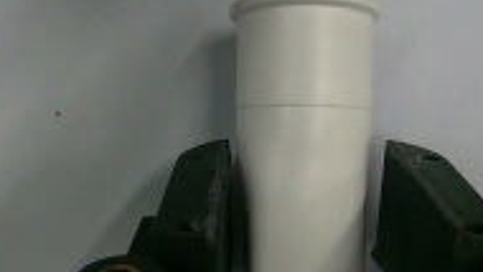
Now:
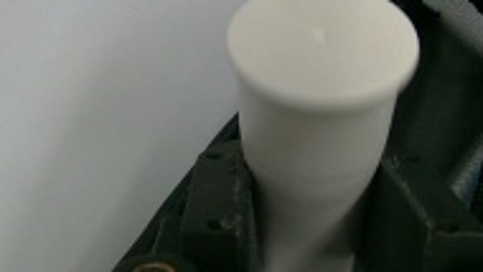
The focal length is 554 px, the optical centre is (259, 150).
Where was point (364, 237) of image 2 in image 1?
on the gripper
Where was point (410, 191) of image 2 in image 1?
on the gripper
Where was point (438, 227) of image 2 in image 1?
on the gripper
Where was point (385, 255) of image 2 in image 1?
on the gripper
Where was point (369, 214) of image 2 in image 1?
on the gripper
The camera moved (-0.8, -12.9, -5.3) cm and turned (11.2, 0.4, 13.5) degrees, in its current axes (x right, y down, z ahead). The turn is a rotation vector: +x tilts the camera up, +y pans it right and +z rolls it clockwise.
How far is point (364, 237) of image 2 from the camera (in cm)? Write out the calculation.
Same point in image 1: it moves with the camera, so can't triangulate
Depth by eye ≈ 9.9 cm
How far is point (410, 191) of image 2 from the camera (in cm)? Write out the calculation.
Same point in image 1: it moves with the camera, so can't triangulate
Depth by eye ≈ 8.2 cm
